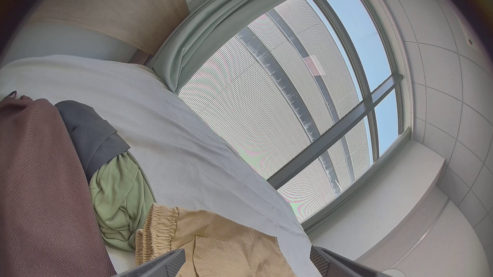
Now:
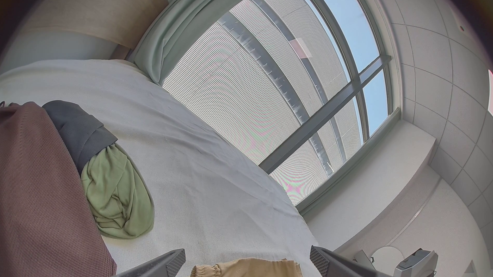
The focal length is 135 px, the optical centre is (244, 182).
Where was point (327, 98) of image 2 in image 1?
[338, 116]
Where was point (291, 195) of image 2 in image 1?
[297, 213]
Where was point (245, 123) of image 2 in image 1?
[257, 137]
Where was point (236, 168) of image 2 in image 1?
[245, 183]
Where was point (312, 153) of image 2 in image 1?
[320, 171]
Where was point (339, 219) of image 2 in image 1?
[344, 239]
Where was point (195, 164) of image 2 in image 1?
[205, 178]
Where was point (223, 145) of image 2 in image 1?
[233, 159]
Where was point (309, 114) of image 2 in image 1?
[320, 131]
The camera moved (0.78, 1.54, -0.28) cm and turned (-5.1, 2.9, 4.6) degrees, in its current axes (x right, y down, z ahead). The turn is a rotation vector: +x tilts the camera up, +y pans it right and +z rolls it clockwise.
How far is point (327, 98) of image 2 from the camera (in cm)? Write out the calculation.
Same point in image 1: (338, 116)
Lens distortion: too large to triangulate
Depth by eye ≈ 123.6 cm
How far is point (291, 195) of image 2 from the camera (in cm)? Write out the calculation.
Same point in image 1: (297, 213)
Lens distortion: small
Without the rotation = (297, 213) rotated by (5.1, -2.9, -4.6) degrees = (290, 196)
Disparity in x = 290 - 291 = -1 px, too small to triangulate
Depth by eye ≈ 189.2 cm
